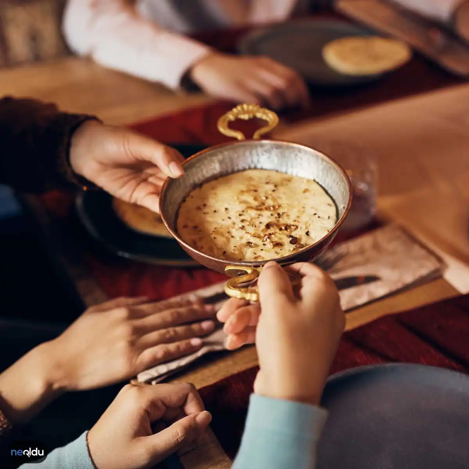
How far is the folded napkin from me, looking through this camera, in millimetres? 801
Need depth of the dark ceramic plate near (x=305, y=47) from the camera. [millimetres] 1210
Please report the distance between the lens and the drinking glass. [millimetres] 908
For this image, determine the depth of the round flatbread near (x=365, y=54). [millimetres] 1129
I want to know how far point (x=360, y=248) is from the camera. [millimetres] 834
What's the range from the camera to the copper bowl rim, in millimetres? 651
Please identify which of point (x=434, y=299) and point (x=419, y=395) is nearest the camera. point (x=419, y=395)
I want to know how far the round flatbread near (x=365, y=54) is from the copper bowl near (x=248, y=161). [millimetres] 430
